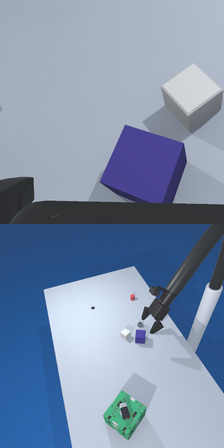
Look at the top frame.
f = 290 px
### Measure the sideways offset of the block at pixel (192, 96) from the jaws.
4.8cm to the right.

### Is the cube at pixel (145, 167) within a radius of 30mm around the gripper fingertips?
Nope.

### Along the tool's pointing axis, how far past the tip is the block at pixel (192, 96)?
8.3cm.

